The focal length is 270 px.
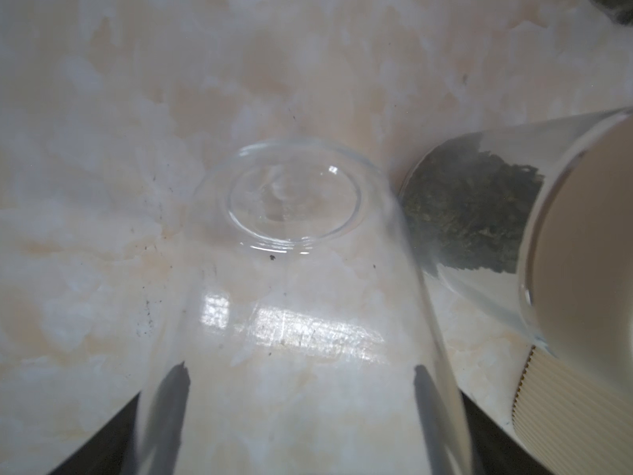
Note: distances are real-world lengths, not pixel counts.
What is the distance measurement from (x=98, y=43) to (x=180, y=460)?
0.22 meters

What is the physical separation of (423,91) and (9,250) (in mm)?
240

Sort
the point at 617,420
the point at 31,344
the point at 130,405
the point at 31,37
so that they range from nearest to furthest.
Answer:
1. the point at 130,405
2. the point at 31,37
3. the point at 31,344
4. the point at 617,420

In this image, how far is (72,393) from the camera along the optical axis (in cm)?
15.1

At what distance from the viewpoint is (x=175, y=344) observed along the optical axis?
0.521 feet

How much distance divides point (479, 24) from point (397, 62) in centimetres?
5.4

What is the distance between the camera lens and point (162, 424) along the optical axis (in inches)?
3.13

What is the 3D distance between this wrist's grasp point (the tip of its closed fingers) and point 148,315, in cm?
10.9

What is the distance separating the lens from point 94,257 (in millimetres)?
138

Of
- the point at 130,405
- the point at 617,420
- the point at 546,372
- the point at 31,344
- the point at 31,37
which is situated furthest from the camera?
the point at 546,372

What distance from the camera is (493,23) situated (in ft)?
0.52

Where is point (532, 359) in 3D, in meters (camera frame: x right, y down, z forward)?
(0.172, 0.091, 0.225)

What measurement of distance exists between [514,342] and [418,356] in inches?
3.20

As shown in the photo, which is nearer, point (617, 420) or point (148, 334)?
point (148, 334)

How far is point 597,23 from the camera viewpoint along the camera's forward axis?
0.571 feet

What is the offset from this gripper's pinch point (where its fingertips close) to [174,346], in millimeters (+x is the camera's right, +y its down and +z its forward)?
(-82, 13, 63)

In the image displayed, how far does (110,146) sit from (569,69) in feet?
0.91

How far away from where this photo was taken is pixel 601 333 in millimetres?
71

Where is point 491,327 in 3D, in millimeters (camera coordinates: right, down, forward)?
(131, 63, 210)

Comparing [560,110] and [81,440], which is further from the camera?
[560,110]

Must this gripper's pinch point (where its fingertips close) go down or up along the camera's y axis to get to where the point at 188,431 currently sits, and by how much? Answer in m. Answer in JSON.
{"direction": "down", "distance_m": 0.066}

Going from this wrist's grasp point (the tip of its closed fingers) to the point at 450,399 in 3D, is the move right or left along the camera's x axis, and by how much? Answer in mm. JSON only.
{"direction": "right", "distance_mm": 44}

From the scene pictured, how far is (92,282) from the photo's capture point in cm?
14.1

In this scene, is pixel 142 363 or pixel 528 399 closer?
pixel 142 363

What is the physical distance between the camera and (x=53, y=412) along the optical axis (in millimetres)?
151

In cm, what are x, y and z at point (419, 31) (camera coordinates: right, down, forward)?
(5.8, -10.9, 15.1)

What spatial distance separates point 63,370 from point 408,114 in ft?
0.81
